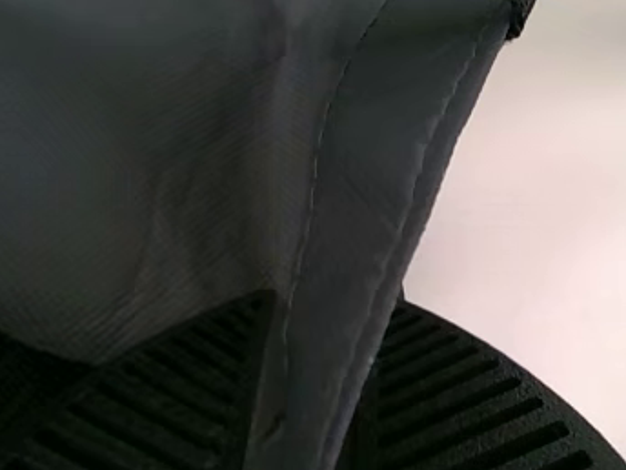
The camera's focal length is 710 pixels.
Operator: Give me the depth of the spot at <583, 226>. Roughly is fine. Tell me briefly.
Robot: About 0.41 m.
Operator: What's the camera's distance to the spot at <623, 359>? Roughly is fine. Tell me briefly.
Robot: Somewhere near 0.41 m.
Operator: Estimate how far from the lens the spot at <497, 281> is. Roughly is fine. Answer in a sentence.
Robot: The depth is 0.38 m.
